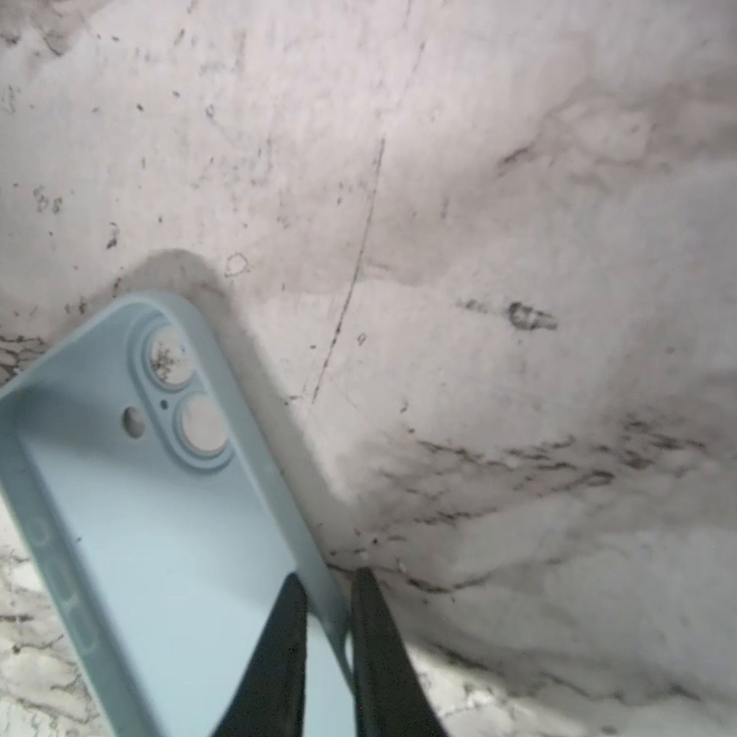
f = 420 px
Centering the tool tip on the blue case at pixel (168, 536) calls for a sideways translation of 4.1 cm to the left.
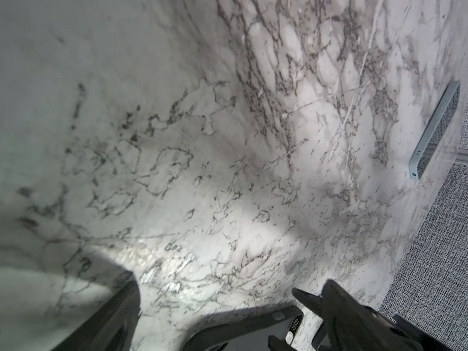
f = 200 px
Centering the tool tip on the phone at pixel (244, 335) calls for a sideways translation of 1.4 cm to the right.
